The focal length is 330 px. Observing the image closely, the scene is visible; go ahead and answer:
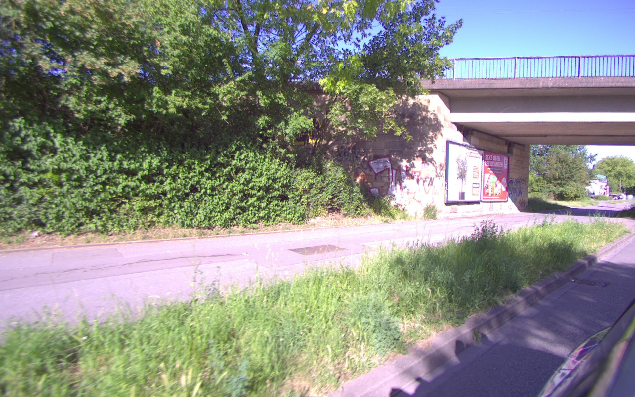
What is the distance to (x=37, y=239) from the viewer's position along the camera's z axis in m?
6.46

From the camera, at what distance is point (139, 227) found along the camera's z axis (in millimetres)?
7592

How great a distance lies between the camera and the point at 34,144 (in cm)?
644

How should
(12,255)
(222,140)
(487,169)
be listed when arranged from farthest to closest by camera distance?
(487,169) → (222,140) → (12,255)

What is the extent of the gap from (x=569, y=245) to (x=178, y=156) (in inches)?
372

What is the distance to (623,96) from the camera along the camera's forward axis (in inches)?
558

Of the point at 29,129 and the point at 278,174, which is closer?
the point at 29,129

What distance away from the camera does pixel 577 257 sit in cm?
676

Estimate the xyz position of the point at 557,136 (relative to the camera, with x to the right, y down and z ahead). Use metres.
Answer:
(14.29, -3.26, 19.21)

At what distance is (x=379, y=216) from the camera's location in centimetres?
1256

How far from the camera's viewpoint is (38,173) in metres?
6.71

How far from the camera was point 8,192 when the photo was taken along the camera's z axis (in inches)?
253

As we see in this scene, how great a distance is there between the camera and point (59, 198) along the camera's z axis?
22.4ft

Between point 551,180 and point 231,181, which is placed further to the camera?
point 551,180

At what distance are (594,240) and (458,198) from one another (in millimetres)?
7027

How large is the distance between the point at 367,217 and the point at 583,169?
56592 millimetres

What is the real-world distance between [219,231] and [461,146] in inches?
482

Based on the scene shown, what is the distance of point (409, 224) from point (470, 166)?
6.33 meters

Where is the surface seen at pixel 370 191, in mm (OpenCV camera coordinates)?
(2581, -155, 14785)

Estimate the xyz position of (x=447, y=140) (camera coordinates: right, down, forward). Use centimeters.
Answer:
(608, -239, 1490)

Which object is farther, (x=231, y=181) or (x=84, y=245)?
(x=231, y=181)

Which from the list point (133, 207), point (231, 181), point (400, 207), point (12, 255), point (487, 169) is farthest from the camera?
point (487, 169)

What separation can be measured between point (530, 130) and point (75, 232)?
19.9 meters
